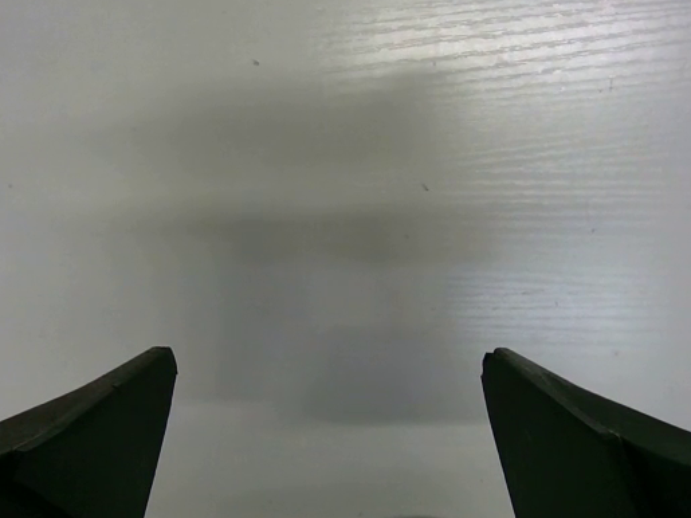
range delta the spot at column 446, row 501 minus the spot at column 148, row 118: 3.2 cm
range delta the spot at column 315, row 446 minus the spot at column 387, row 44: 4.9 cm
range delta the spot at column 540, row 216 minus the spot at column 562, row 497: 10.0 cm
